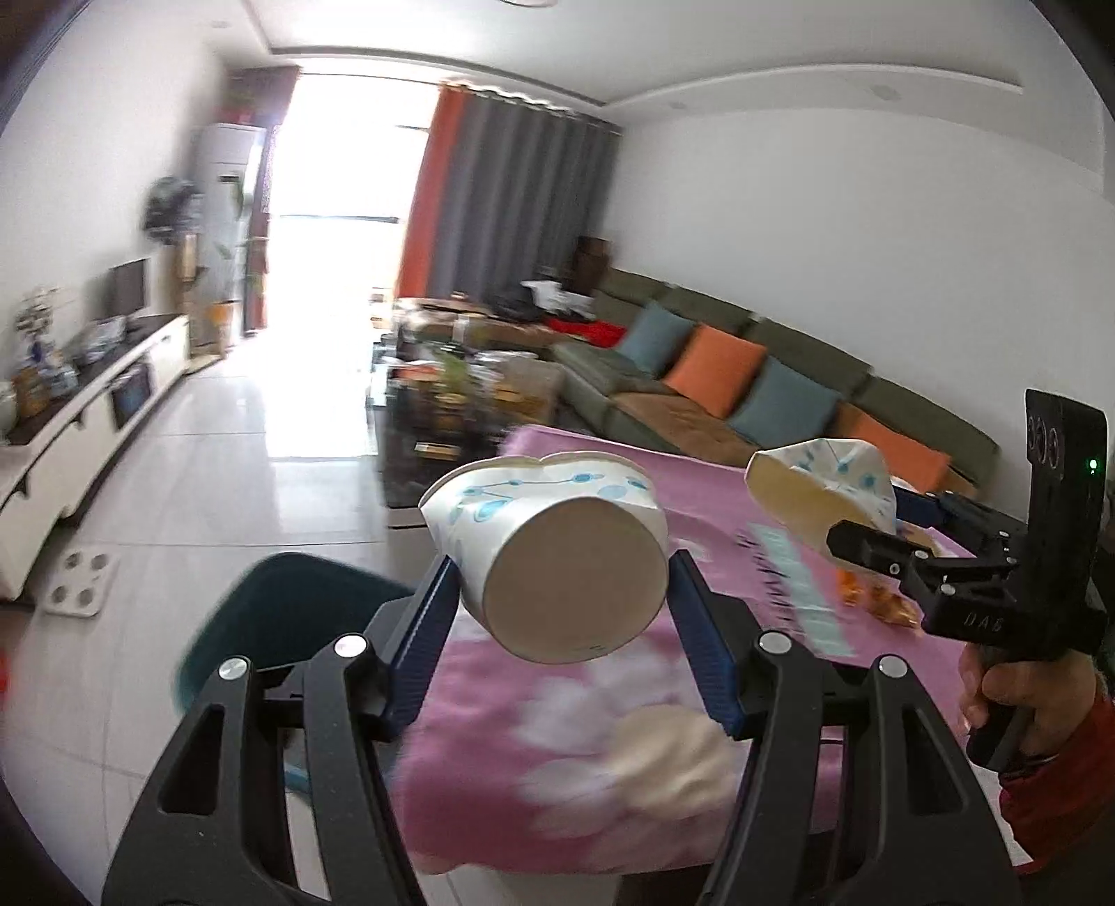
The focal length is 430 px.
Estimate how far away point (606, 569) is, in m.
0.104
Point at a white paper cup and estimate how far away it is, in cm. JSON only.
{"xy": [550, 557], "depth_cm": 10.1}
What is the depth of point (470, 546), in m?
0.108
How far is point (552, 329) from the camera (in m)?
2.629
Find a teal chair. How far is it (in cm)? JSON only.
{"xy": [293, 627], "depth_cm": 31.7}
